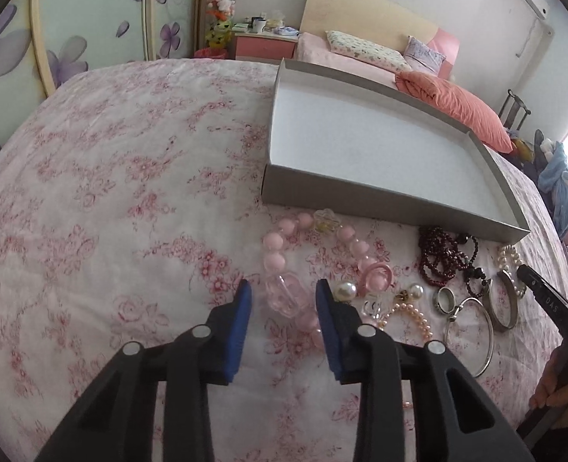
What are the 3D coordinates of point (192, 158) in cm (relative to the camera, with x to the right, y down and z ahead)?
(-7.1, -5.7, 17.0)

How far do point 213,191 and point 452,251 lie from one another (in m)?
0.199

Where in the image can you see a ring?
(445, 299)

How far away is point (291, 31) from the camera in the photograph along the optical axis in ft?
4.462

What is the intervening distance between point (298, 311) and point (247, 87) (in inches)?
9.87

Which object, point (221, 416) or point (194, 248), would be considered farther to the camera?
point (194, 248)

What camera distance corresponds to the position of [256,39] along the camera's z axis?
51.65 inches

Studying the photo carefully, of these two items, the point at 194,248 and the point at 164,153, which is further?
the point at 164,153

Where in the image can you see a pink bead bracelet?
(281, 247)

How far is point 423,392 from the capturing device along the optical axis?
0.051 m

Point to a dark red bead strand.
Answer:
[443,255]

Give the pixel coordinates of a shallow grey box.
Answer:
(382,203)

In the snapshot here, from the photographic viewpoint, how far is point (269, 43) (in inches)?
52.84

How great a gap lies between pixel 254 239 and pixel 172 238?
0.166 feet

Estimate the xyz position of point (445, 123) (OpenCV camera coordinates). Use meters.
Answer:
(0.255, -0.169, 0.282)

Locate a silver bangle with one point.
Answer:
(475,336)

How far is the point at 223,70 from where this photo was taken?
0.869 ft

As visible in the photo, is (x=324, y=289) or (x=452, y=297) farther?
(x=452, y=297)

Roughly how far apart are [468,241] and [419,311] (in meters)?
0.110

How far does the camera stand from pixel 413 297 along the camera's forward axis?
0.448ft

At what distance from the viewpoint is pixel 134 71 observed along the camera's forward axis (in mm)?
248

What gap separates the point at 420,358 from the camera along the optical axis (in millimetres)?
63
